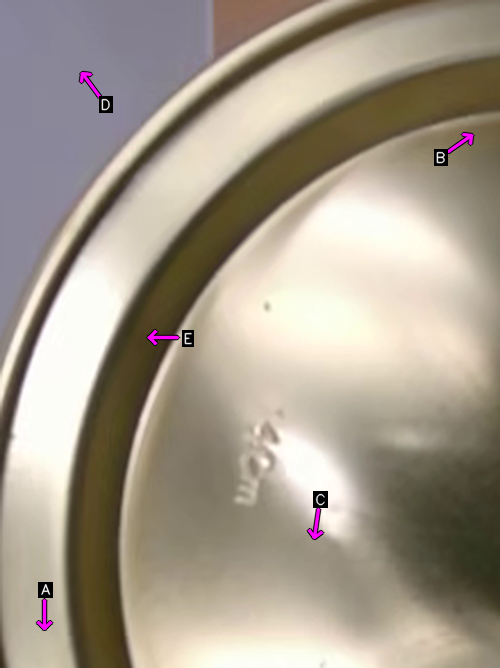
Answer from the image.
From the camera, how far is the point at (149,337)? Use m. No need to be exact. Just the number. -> 0.15
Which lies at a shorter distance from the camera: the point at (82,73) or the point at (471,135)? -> point at (471,135)
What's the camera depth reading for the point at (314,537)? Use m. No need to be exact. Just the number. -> 0.14
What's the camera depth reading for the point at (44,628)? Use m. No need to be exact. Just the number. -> 0.14
